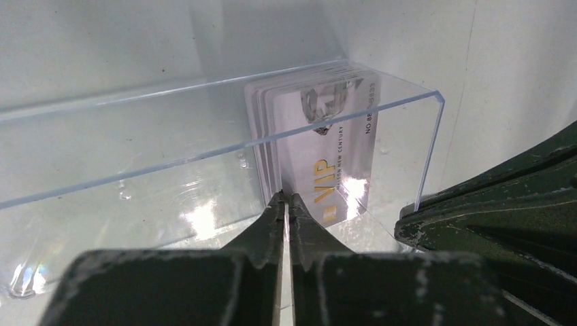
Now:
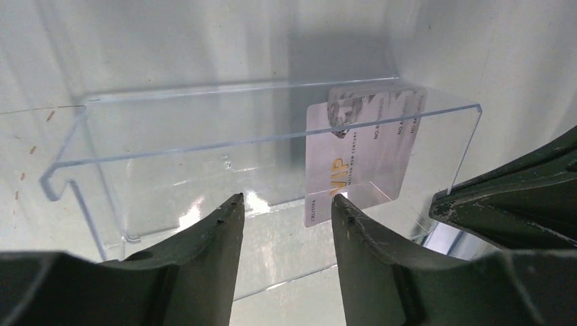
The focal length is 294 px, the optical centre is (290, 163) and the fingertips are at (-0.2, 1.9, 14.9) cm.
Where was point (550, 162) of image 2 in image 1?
[546, 172]
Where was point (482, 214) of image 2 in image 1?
[460, 239]
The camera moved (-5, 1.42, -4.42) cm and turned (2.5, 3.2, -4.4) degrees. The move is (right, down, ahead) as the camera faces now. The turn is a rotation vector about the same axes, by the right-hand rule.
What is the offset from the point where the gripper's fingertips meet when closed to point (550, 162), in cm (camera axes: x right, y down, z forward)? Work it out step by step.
Match in image 1: (546, 172)
Lens distortion: small
With the camera's turn undone = (546, 172) rotated by (-2.5, -3.2, 4.4) degrees = (517, 202)
Parallax in y = 202 - 162 = 40 px
Pixels from centre = 202 - 163 = 39 px
Depth = (focal length × move down - pixels from centre × move ahead) / parallax = (294 × 1.42 - 39 × (-4.42)) / 40 = (417.48 - (-172.38)) / 40 = 589.86 / 40 = 14.7 cm
Right of the camera ≈ 13.2 cm
Down from the camera ≈ 0.0 cm
From the fingertips = (right, down, depth) - fingertips = (13.2, 0.0, 14.7) - (-0.2, 1.9, 14.9) = (13.4, -1.9, -0.2) cm
Is that point where the fingertips would close? no
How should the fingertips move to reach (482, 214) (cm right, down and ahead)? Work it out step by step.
Match in image 1: (460, 239)
Lens distortion: small
With the camera's turn undone = (460, 239) rotated by (-2.5, -3.2, 4.4) degrees = (434, 262)
Parallax in x = 434 - 482 = -48 px
Pixels from centre = 434 - 290 = 144 px
Depth = (focal length × move right - pixels from centre × move ahead) / parallax = (294 × (-5) - 144 × (-4.42)) / (-48) = (-1470 - (-636.48)) / (-48) = -833.52 / (-48) = 17.4 cm
Right of the camera ≈ 11.5 cm
Down from the camera ≈ 3.1 cm
From the fingertips = (right, down, depth) - fingertips = (11.5, 3.1, 17.4) - (-0.2, 1.9, 14.9) = (11.7, 1.2, 2.5) cm
Is that point where the fingertips would close? no
